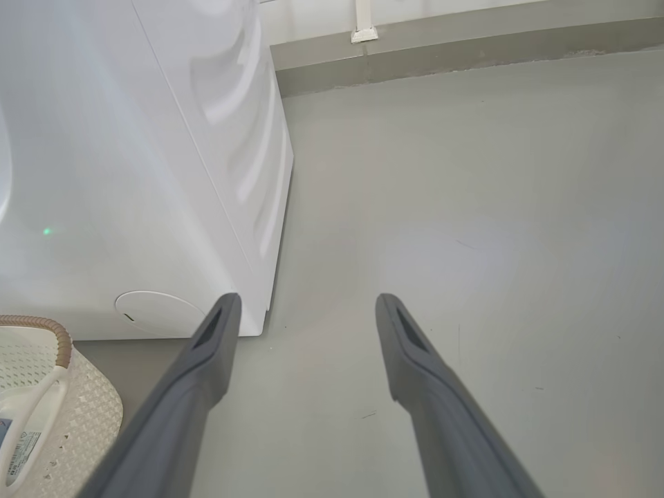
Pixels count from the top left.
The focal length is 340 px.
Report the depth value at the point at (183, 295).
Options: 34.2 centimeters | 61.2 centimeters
34.2 centimeters
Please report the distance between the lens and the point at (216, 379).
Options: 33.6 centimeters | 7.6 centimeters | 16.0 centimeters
7.6 centimeters
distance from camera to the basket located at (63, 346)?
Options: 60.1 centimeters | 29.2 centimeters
29.2 centimeters
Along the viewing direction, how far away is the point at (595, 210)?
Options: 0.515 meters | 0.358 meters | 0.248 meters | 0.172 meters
0.515 meters
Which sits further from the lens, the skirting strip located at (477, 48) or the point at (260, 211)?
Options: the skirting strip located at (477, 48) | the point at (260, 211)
the skirting strip located at (477, 48)
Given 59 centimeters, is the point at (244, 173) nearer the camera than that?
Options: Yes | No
Yes
